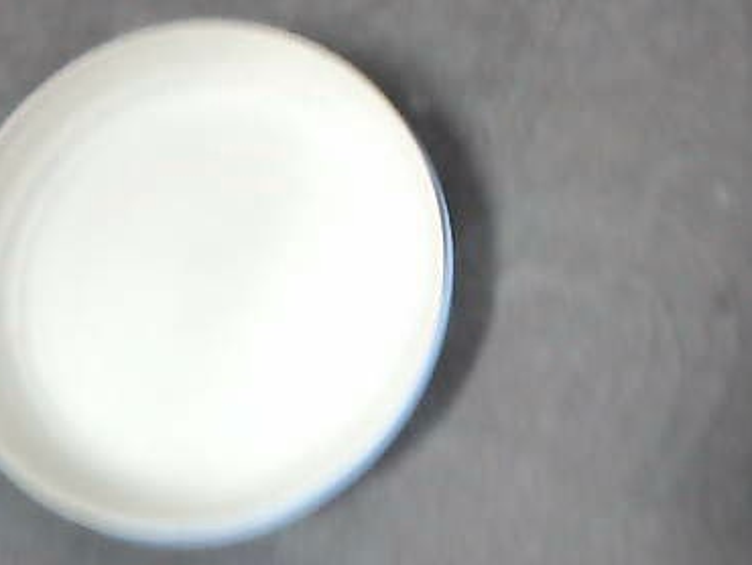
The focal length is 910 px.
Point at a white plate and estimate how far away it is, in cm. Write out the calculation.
Position in the image: (196, 263)
Edges: (6, 474), (383, 97)
Apparent span = √((383 − 6)² + (474 − 97)²) = 533 px
Physical span ≈ 20.3 cm
Depth = focal length × physical span ÷ apparent span = 910 × 20.3 ÷ 533 = 34.7 cm
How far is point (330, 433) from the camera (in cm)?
34.1
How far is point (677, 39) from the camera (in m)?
0.348
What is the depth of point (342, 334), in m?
0.349
